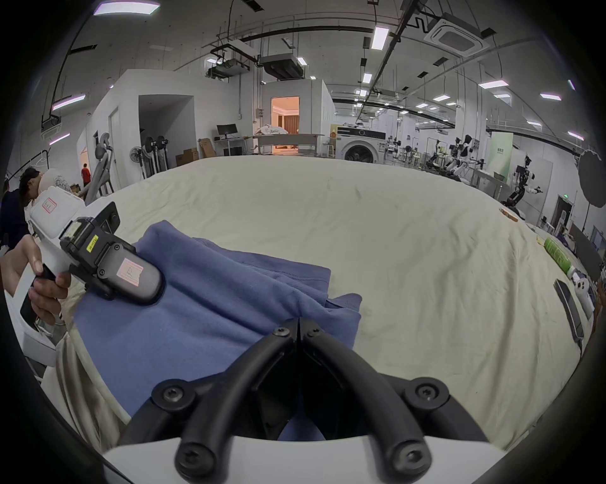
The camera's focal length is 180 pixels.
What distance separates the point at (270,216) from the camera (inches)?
Roughly 11.1in from the viewpoint.
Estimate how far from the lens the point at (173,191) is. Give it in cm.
40.9cm.
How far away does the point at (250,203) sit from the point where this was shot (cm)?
Close to 32.6cm.
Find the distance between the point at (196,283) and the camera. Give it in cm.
Roughly 12.0cm from the viewpoint.
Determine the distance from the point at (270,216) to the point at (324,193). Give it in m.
About 0.150m apart.
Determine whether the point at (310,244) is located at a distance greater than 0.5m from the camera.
No
